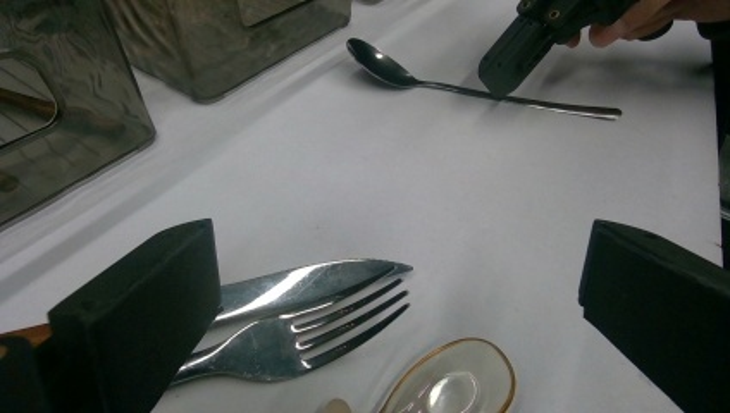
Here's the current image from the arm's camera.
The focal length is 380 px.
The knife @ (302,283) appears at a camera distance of 6 inches.
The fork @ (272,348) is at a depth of 5 inches.
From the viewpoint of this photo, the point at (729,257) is 7 inches away.
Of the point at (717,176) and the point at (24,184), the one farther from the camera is the point at (717,176).
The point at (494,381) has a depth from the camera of 5 inches.
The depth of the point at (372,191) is 7 inches.
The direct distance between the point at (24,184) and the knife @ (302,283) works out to 5 inches.
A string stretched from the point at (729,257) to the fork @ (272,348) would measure 8 inches.
